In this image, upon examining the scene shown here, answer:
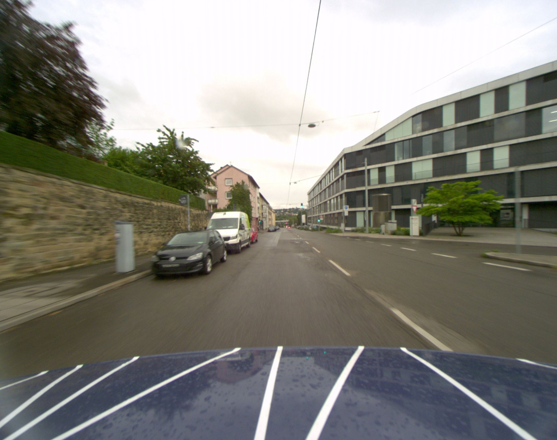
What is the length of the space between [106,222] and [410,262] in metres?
13.4

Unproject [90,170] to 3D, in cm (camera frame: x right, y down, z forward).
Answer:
(-785, -205, 1015)

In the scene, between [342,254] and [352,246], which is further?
[352,246]

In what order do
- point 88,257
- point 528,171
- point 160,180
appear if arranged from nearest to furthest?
point 88,257 < point 160,180 < point 528,171

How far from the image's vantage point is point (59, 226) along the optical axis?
26.6ft

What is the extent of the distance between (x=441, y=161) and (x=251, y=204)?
3407 cm

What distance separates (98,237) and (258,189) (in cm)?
5581

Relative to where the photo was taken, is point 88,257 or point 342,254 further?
point 342,254

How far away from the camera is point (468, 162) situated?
32368 mm

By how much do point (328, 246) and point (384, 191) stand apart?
84.8 ft

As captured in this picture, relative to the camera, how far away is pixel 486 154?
31109 mm

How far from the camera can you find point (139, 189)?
13.4 m

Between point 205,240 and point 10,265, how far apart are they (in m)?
5.18

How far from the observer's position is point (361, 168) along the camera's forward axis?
43462mm

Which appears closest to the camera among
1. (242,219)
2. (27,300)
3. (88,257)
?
(27,300)

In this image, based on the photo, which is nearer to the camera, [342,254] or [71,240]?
[71,240]

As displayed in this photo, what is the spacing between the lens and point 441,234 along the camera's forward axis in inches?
1068

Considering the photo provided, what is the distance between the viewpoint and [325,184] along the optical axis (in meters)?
69.9

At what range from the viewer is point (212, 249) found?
853 cm

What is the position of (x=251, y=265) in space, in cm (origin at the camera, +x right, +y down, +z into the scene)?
(-112, 193, 1009)

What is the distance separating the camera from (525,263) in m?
9.30

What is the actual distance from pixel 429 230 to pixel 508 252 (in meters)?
12.8

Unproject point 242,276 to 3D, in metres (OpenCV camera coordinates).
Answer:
(-1.20, 1.86, 7.88)
